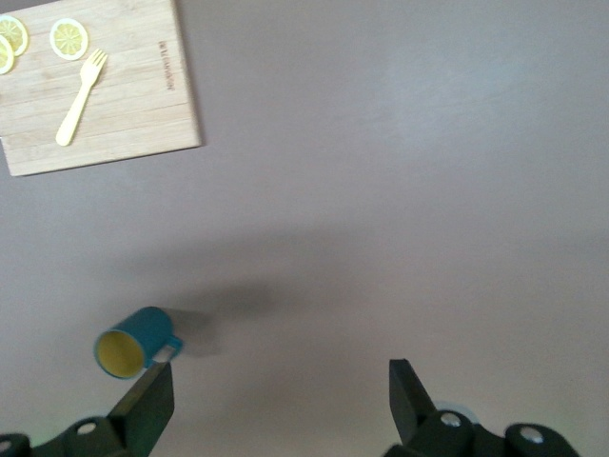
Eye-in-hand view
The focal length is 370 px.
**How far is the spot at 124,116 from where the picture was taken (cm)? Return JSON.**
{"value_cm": 55.8}

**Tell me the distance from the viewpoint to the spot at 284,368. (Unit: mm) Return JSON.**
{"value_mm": 625}

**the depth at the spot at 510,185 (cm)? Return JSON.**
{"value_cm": 52.3}

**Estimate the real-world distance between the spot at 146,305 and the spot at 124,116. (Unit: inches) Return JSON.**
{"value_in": 12.3}

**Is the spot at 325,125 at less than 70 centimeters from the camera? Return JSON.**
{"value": true}

